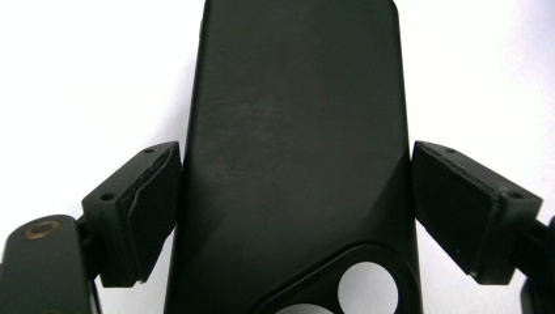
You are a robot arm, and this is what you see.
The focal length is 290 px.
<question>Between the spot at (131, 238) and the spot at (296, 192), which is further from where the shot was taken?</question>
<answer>spot at (296, 192)</answer>
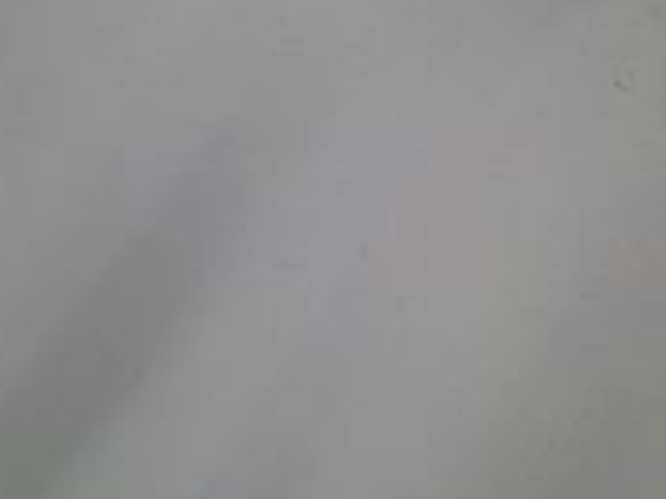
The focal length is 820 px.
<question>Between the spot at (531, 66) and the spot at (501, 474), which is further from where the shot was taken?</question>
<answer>spot at (531, 66)</answer>
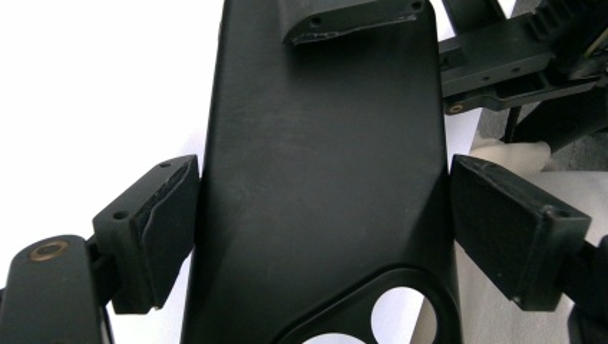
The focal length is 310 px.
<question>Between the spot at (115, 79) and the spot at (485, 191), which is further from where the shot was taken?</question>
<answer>spot at (115, 79)</answer>
